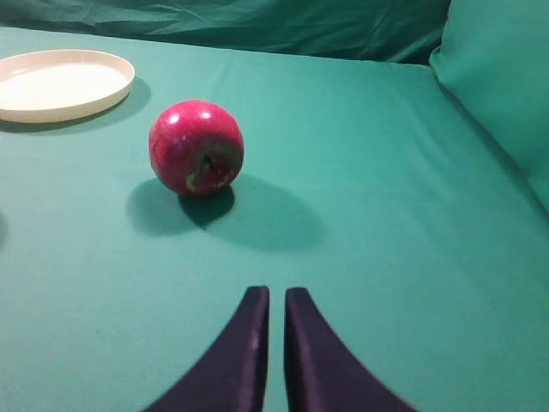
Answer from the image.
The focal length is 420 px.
farther of pixel (x=387, y=390) and the apple @ (x=196, y=147) = apple @ (x=196, y=147)
the cloth wall @ (x=502, y=78) depth from viewpoint (m) = 0.462
depth of pixel (x=382, y=274) (m) = 0.317
real distance the apple @ (x=196, y=147) to the cloth wall @ (x=502, y=78) (m) = 0.347
depth at the empty plate @ (x=60, y=83) (m) = 0.537
